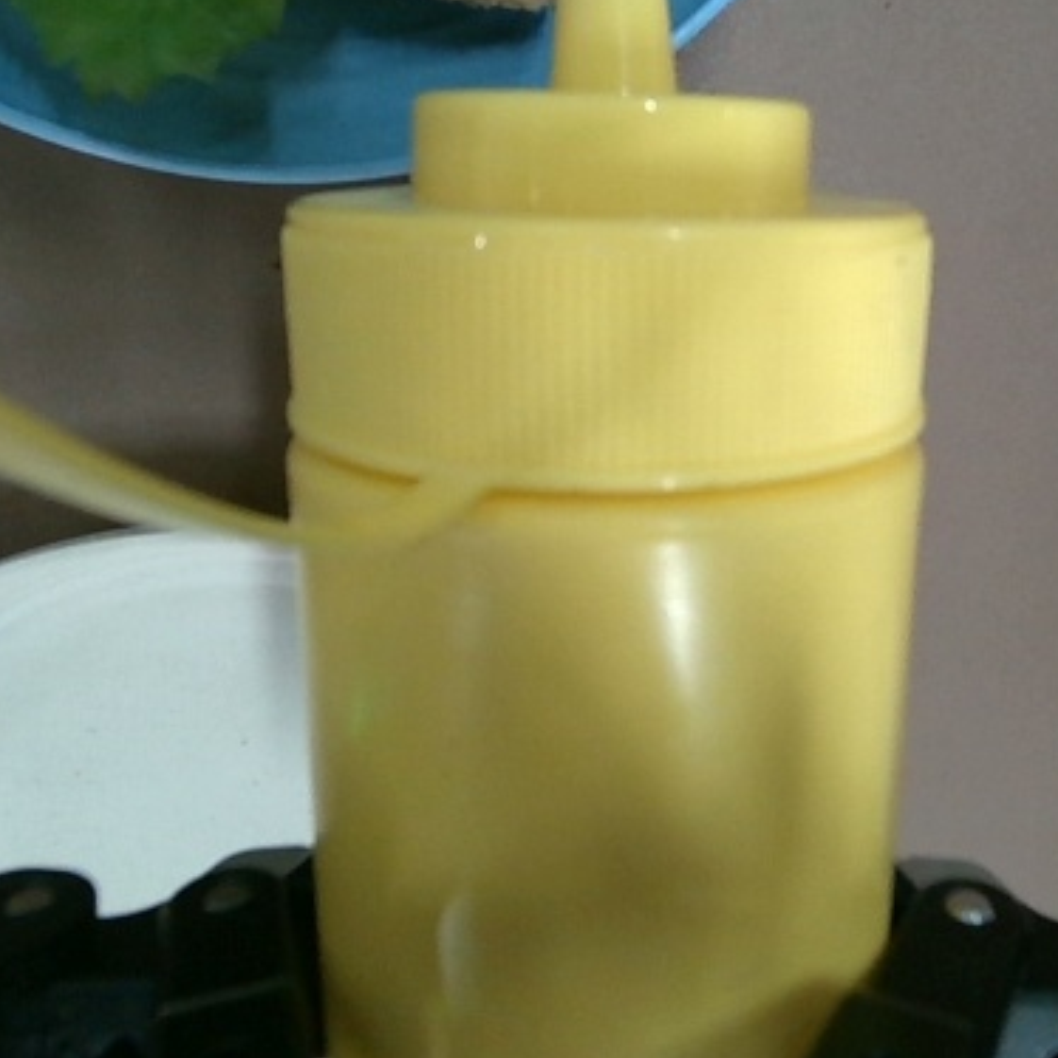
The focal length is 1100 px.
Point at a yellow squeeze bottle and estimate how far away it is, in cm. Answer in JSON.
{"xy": [612, 702], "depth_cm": 7.5}
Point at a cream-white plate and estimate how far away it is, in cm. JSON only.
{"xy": [89, 702], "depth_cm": 23.7}
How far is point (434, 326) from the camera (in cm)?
7.0
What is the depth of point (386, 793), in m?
0.082
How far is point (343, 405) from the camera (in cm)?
7.5
